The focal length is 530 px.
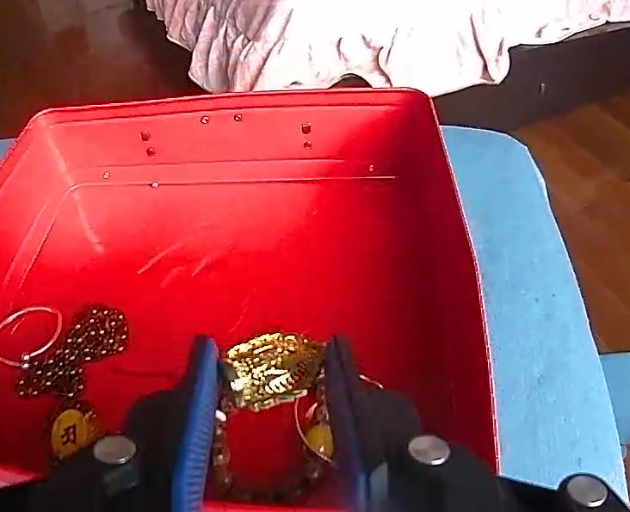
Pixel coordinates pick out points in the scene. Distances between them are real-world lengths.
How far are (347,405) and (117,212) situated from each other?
280mm

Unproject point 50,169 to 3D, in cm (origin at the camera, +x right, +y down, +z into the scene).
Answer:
(-17.5, -5.6, 31.7)

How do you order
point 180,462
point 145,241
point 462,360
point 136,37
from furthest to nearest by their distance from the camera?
point 136,37 → point 145,241 → point 462,360 → point 180,462

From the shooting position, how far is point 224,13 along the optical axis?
93.0 centimetres

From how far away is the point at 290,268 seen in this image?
29.3 centimetres

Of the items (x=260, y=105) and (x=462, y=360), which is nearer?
(x=462, y=360)

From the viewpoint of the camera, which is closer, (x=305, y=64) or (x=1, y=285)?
(x=1, y=285)

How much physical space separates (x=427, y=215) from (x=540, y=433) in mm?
129

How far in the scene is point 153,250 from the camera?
1.005ft

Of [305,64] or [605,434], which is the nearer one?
[605,434]

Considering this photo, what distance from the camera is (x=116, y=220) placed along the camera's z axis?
0.32 m

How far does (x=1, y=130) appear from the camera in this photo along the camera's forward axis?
140.1 centimetres

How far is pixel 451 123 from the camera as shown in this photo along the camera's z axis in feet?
3.49

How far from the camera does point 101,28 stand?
1.89m

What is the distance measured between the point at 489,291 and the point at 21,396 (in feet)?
0.83

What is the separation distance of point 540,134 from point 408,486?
130.8 centimetres

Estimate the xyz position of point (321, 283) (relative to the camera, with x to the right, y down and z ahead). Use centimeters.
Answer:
(0.4, 1.5, 28.5)

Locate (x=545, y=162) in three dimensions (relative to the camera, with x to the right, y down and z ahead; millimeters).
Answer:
(541, -211, 1143)

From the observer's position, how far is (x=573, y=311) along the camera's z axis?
0.880 ft

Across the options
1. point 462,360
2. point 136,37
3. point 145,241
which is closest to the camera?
point 462,360

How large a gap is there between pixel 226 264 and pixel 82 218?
0.11 m

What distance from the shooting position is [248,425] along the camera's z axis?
0.756 ft

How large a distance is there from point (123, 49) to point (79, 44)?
25.7 centimetres
